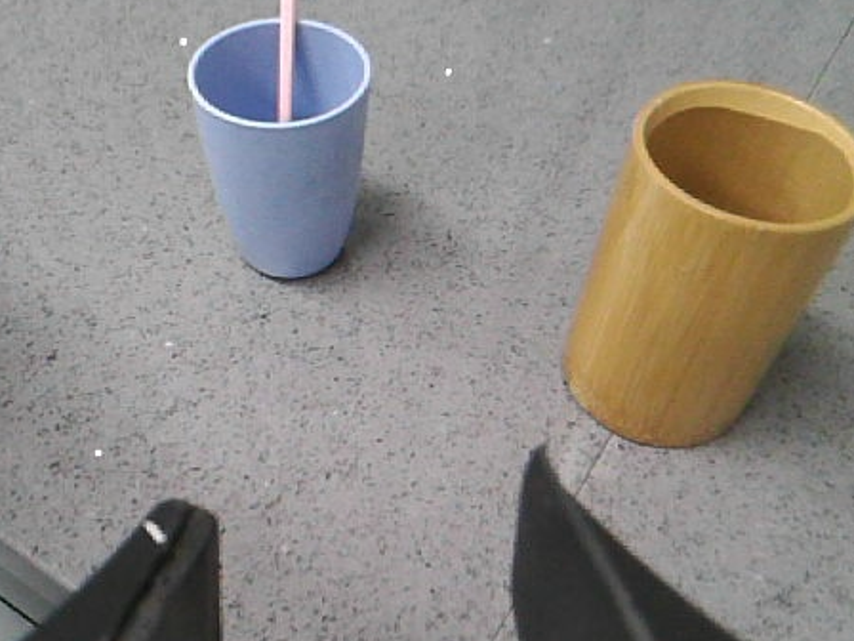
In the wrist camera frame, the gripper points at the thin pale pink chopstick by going up.
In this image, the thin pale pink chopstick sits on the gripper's left.
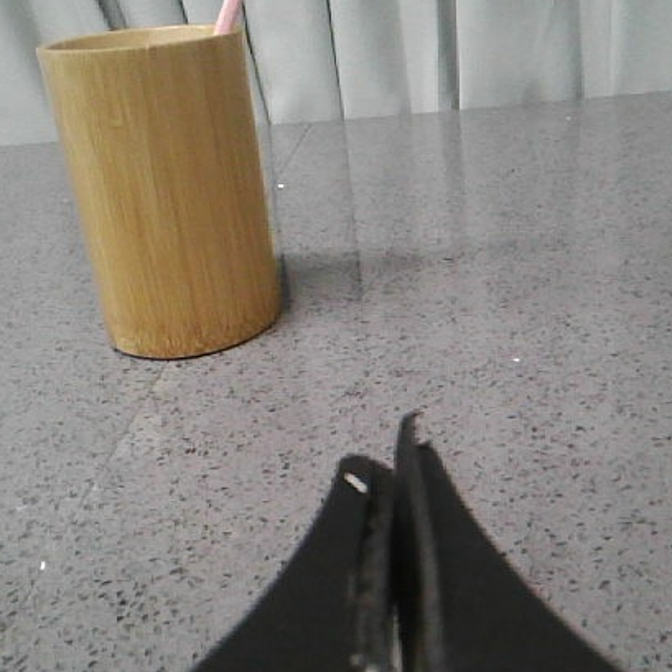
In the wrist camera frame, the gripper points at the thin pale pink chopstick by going up.
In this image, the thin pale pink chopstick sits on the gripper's left.
